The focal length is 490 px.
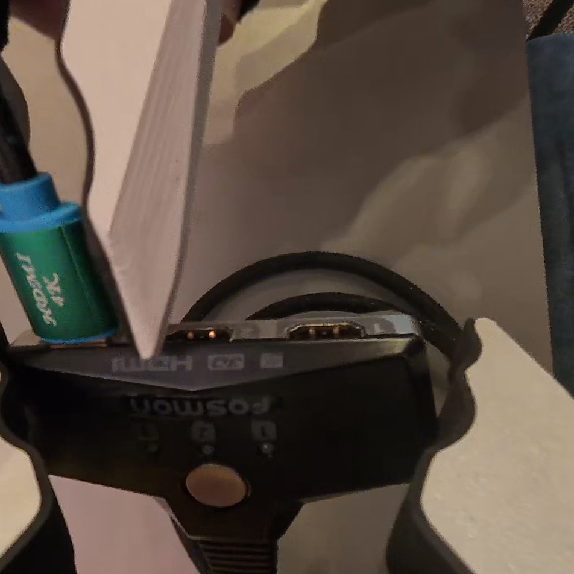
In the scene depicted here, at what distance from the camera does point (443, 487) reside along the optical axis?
0.07 metres

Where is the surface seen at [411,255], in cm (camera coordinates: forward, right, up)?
(22.2, 5.2, 1.1)

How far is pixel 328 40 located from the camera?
250 millimetres

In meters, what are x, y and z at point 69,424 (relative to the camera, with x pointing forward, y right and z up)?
(0.102, -0.050, -0.032)

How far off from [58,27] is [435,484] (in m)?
0.14

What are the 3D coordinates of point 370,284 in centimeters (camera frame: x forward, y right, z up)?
(21.8, 3.4, -0.1)

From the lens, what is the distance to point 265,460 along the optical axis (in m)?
0.10

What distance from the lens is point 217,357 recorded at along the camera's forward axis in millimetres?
97

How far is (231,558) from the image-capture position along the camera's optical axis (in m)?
0.12

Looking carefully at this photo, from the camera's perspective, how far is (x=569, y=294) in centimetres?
25.3

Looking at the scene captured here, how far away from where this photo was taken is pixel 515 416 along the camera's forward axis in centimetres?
9.0

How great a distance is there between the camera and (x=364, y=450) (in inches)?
3.98

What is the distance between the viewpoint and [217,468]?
0.10 metres
